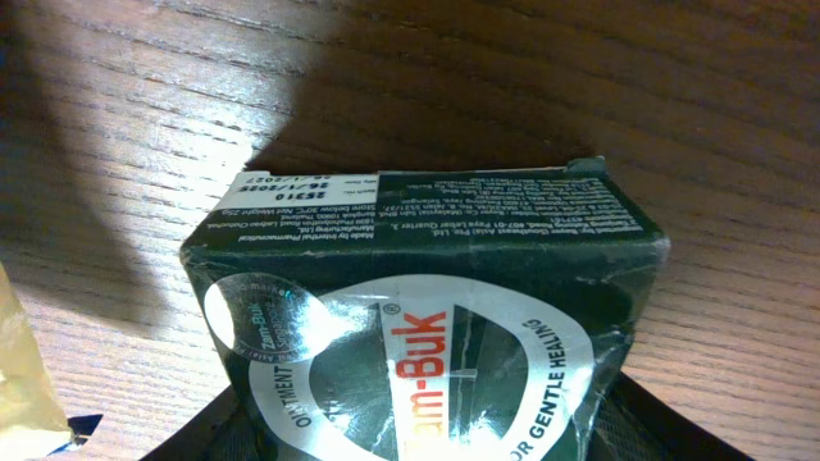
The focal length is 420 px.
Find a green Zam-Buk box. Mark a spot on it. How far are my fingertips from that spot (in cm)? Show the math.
Where the fingertips would meet: at (405, 381), depth: about 9.5 cm
Green Zam-Buk box: at (423, 299), depth: about 5.3 cm
Ahead = object depth - fingertip depth = 5.3 - 9.5 = -4.2 cm
Right of the fingertips: about 0.2 cm
Down from the fingertips: about -2.6 cm
Distance = sqrt(ahead^2 + right^2 + down^2) = sqrt((-4.2)^2 + 0.2^2 + (-2.6)^2) = 4.9 cm
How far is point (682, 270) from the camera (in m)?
0.083
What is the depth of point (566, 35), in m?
0.061
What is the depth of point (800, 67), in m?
0.062
